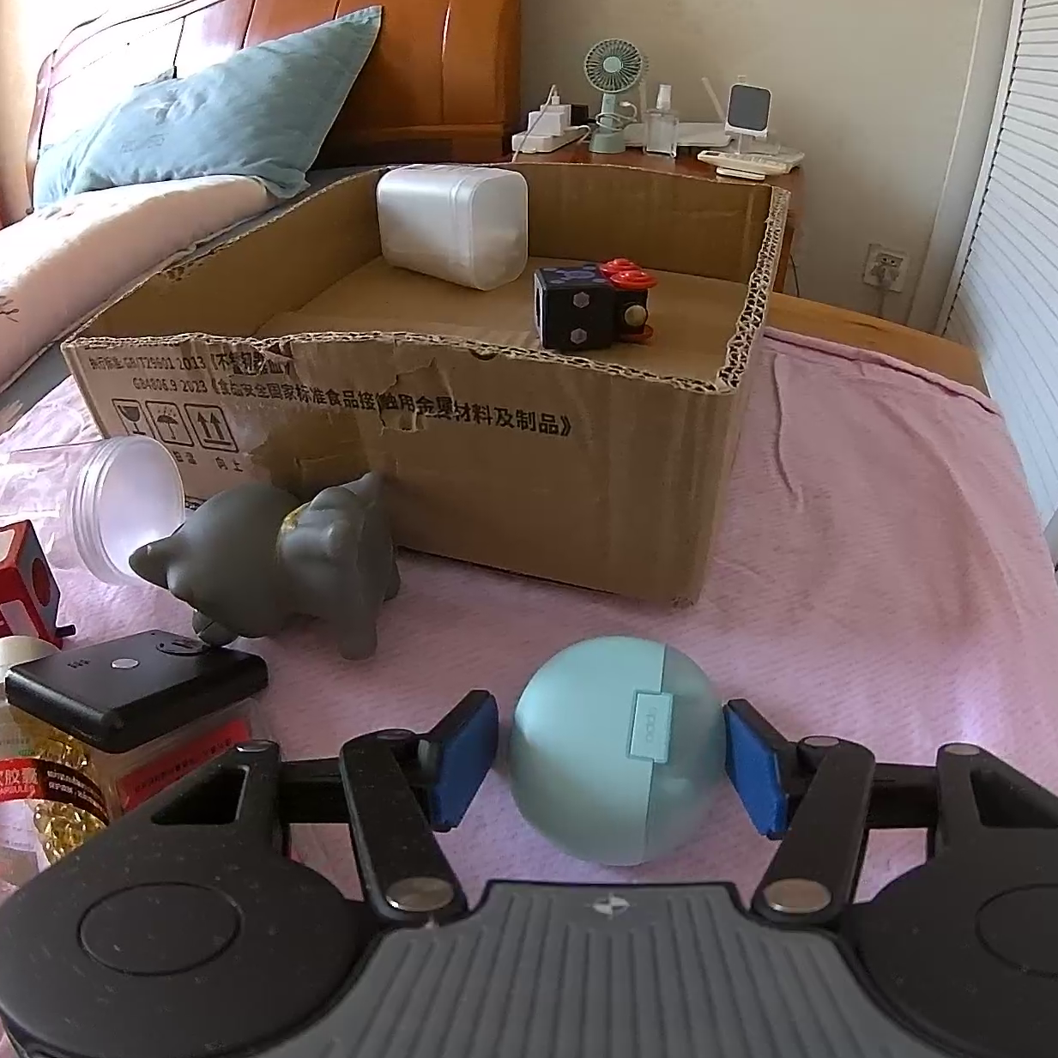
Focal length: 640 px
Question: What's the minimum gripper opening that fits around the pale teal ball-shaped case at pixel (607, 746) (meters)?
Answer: 0.043 meters.

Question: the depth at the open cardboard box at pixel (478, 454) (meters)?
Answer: 0.158 meters.

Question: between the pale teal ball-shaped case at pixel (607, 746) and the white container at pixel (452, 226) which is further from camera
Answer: The white container.

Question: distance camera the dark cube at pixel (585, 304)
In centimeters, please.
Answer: 24.2 centimeters.

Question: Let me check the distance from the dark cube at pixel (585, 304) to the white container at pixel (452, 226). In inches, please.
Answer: 4.3 inches.

